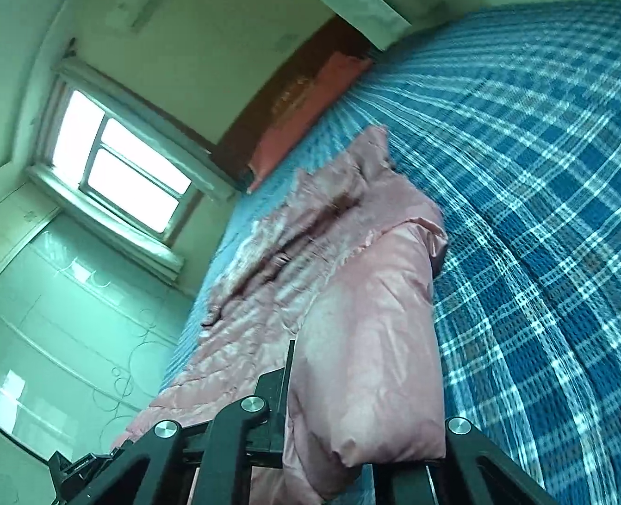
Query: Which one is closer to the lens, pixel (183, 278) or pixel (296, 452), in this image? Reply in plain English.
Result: Pixel (183, 278) and pixel (296, 452) differ in depth, and the closer of them is pixel (296, 452).
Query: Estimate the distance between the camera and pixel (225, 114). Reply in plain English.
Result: From the look of it, pixel (225, 114) is 1.93 m from the camera.
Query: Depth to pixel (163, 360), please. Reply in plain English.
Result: From where the picture was taken, pixel (163, 360) is about 2.10 m away.
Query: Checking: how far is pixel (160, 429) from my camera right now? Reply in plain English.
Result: In camera coordinates, pixel (160, 429) has a depth of 0.06 m.
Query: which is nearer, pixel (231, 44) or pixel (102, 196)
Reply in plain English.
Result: Comparing pixel (231, 44) and pixel (102, 196), the smaller distance from the camera belongs to pixel (231, 44).
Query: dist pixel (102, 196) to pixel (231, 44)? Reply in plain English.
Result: distance from pixel (102, 196) to pixel (231, 44) is roughly 1.95 m
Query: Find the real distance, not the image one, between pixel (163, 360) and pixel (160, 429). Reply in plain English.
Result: The distance of pixel (163, 360) from pixel (160, 429) is about 2.54 m.
